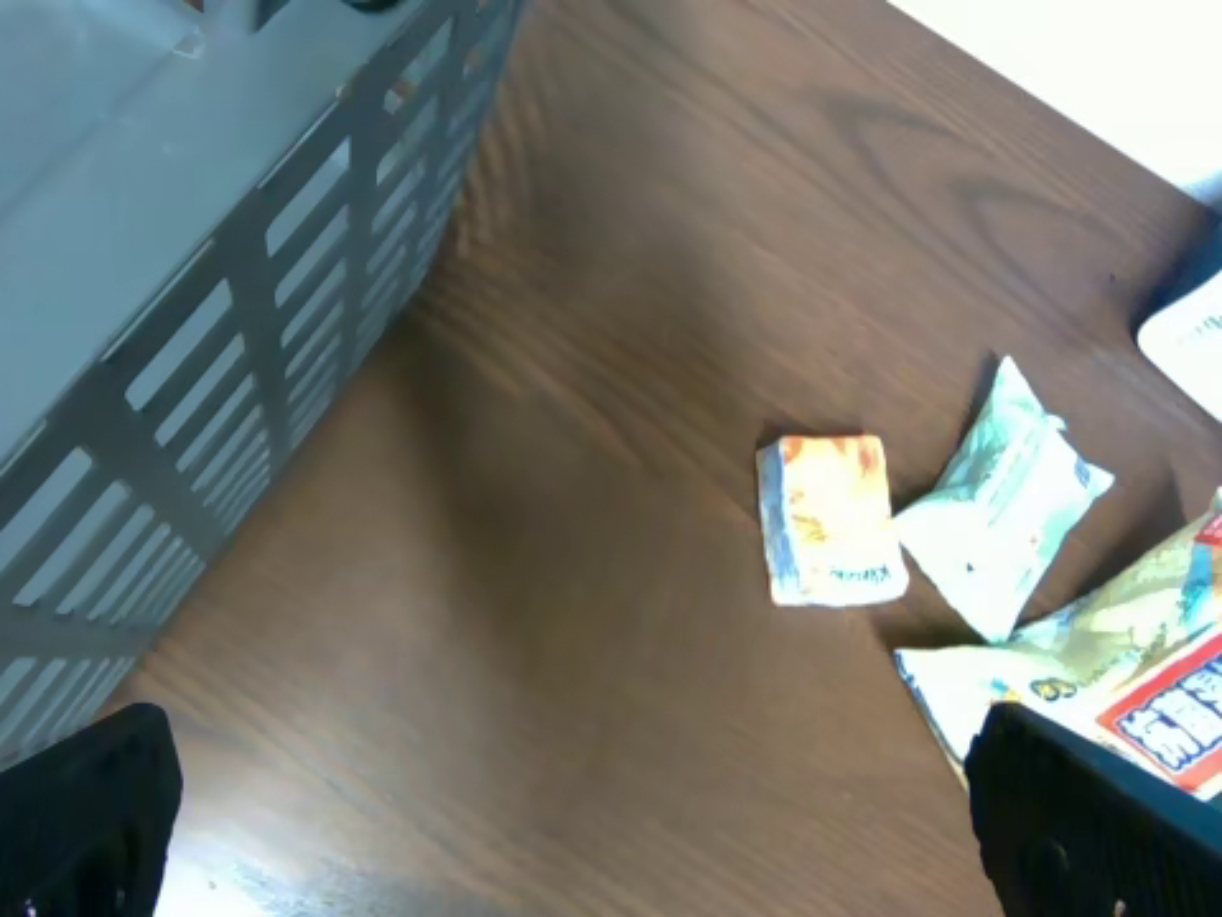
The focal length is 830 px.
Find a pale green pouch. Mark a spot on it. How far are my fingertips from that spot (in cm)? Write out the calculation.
Where the fingertips would meet: at (557, 753), depth ≈ 9.5 cm
Pale green pouch: at (986, 526), depth ≈ 37.2 cm
Ahead = object depth − fingertip depth = 37.2 − 9.5 = 27.7 cm
Right of the fingertips ≈ 19.1 cm
Down from the fingertips ≈ -0.4 cm
Distance = √(ahead² + right² + down²) = √(27.7² + 19.1² + (-0.4)²) = 33.6 cm
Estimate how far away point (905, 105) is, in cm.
47.9
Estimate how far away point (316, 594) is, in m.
0.334
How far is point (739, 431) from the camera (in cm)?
39.6
